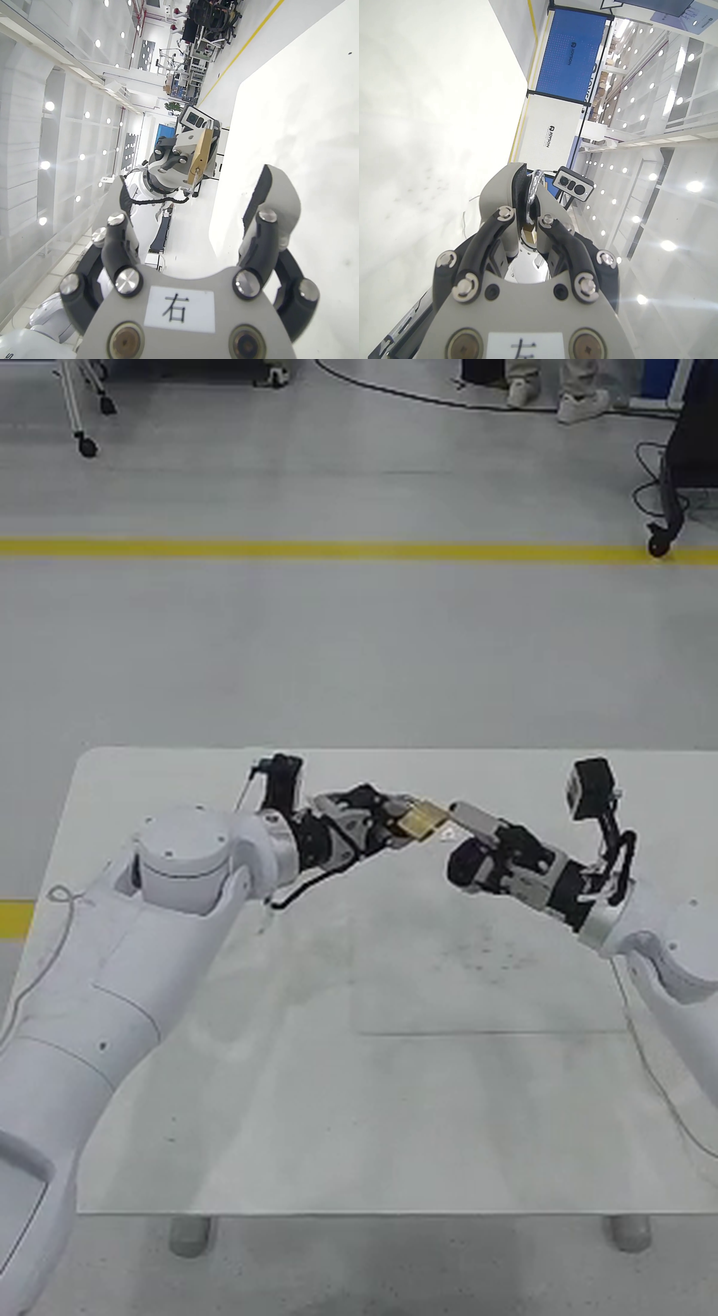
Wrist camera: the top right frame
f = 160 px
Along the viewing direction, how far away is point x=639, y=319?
448.6 centimeters.
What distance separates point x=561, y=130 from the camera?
310.4 centimeters.
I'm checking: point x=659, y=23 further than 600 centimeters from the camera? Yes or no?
No.
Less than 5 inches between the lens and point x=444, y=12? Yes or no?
No.
